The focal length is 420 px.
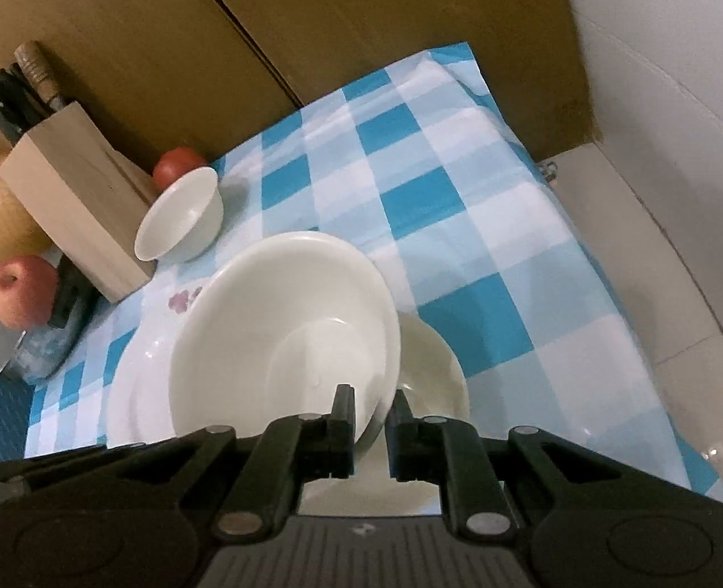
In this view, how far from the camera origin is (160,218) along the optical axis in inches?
16.36

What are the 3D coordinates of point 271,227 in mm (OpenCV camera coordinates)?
(-80, -58, 365)

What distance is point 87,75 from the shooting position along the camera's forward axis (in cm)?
36.7

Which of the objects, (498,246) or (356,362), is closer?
(356,362)

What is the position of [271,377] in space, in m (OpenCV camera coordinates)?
(-0.042, 0.039, 0.192)

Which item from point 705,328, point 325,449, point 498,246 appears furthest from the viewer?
point 705,328

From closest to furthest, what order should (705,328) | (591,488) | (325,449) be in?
1. (591,488)
2. (325,449)
3. (705,328)

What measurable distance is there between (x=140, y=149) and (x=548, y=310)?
495 millimetres

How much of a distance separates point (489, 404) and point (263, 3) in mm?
428

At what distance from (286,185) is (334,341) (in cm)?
24.8

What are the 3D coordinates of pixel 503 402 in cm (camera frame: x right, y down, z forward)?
(7.2, 5.5, 20.2)

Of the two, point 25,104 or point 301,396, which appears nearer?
point 301,396

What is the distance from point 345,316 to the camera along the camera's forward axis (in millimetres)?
180

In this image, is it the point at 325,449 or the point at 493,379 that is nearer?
the point at 325,449

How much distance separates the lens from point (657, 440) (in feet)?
0.505

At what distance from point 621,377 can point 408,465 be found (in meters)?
0.143

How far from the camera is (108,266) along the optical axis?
401 mm

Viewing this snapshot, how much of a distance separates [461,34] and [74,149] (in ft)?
1.485

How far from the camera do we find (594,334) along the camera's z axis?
196 mm

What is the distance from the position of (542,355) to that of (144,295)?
392 mm

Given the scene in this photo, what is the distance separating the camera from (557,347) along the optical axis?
203 millimetres

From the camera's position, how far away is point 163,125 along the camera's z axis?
0.449 meters

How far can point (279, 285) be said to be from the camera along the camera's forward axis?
183mm
